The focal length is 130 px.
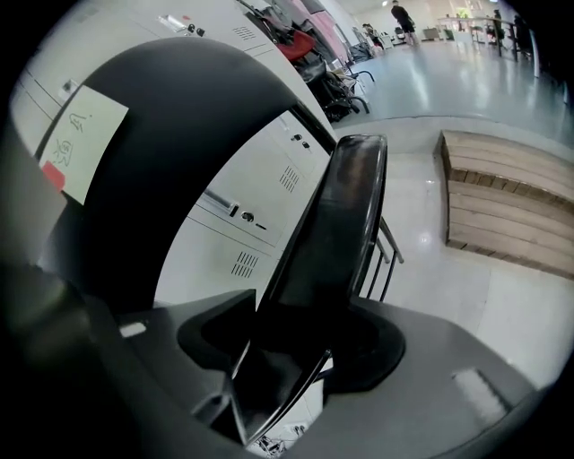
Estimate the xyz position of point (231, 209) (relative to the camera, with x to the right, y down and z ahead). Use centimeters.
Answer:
(-13.7, -3.6, 29.7)

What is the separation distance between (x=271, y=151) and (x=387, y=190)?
32.78 inches

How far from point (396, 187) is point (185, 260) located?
1.106 metres

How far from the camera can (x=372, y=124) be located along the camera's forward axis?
74.3 cm

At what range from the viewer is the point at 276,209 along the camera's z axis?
391mm

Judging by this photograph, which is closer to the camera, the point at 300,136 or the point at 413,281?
the point at 300,136

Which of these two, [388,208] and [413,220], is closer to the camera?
[413,220]

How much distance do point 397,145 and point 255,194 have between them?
1119 mm

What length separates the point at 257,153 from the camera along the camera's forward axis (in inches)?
12.52

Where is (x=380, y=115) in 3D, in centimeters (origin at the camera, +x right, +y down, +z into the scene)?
(63.9, -78.3, 69.9)

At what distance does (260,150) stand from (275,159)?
0.053 meters

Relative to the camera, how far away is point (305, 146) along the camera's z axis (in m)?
0.404

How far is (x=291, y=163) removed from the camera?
403 mm

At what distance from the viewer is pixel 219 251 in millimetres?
290

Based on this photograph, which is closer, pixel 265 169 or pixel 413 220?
pixel 265 169

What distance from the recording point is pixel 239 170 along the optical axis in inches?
11.54

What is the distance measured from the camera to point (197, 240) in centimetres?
25.3

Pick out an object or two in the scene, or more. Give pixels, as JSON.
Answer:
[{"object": "shiny floor", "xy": [421, 270]}]
